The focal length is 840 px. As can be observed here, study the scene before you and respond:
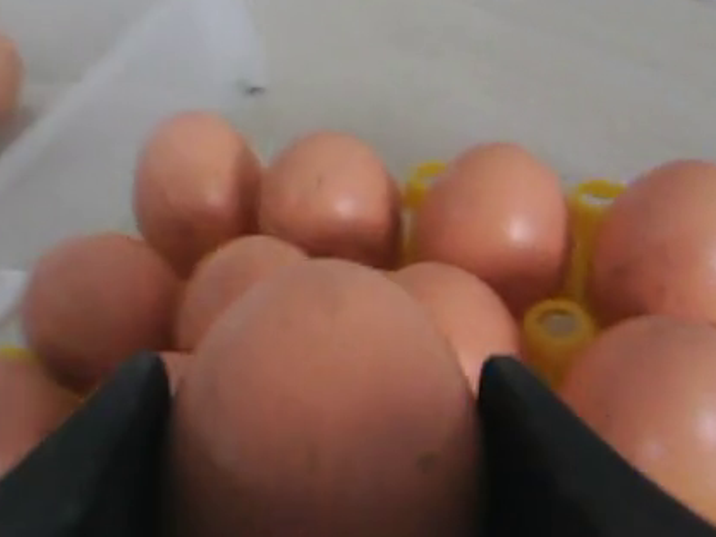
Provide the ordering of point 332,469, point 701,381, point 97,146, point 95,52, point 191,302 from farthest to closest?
point 95,52 > point 97,146 > point 191,302 > point 701,381 > point 332,469

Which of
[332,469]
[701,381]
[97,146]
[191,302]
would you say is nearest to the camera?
[332,469]

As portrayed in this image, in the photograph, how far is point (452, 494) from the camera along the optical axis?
10.1 cm

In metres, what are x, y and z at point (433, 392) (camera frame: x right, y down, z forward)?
(0.009, 0.015, 0.104)

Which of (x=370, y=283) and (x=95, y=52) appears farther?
(x=95, y=52)

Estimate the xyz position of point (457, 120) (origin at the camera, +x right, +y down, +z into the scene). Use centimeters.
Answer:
(4.2, -6.3, 35.7)

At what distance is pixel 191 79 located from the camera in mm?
360

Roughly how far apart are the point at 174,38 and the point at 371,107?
0.302 ft

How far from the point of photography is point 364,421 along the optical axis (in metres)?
0.098

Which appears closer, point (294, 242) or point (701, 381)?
point (701, 381)

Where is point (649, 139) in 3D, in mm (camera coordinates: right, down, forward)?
(112, -50, 327)

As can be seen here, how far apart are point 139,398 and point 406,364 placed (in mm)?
32

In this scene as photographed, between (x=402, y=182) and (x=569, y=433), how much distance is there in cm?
24.1

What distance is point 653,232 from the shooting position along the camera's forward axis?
0.201m

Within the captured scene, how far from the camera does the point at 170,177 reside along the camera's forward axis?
0.256 metres

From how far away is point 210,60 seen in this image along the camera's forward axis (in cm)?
37.1

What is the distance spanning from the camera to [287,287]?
110mm

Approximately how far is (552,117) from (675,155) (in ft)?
0.169

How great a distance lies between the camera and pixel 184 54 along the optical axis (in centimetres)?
34.9

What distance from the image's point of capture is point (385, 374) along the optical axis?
101 mm

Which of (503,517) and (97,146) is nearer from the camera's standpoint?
(503,517)

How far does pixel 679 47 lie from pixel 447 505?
32.1cm

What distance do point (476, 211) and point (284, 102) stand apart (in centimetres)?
19.6
